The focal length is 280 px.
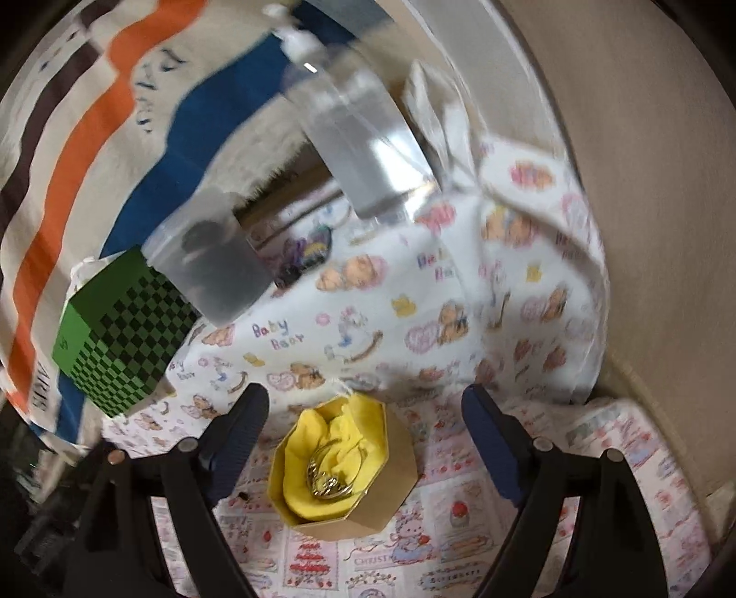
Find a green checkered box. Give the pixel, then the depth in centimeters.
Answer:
(124,341), 20.6 centimeters

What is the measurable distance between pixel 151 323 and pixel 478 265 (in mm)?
326

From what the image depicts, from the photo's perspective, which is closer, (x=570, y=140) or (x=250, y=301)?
(x=570, y=140)

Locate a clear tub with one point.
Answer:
[211,271]

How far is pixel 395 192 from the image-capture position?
0.209 meters

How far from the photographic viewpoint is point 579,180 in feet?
0.458

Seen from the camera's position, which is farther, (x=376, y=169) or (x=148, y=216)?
(x=148, y=216)

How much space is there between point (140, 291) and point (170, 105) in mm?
205

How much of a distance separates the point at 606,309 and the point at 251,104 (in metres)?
0.333

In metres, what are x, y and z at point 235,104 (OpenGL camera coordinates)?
(-0.111, 0.176, -0.173)

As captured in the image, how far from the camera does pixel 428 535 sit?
0.464 ft

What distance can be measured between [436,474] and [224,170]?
311 millimetres

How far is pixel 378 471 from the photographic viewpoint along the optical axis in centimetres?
15.4

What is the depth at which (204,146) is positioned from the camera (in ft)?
0.631

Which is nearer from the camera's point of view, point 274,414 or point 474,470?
point 474,470

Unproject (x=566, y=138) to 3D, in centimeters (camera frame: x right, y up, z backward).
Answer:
(13.9, 11.9, -13.1)

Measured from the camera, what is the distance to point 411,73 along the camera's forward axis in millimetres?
145

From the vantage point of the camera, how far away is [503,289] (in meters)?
0.190

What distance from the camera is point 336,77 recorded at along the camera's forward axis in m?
0.149

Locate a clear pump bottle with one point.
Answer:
(363, 138)

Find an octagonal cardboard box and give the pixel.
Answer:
(376, 515)
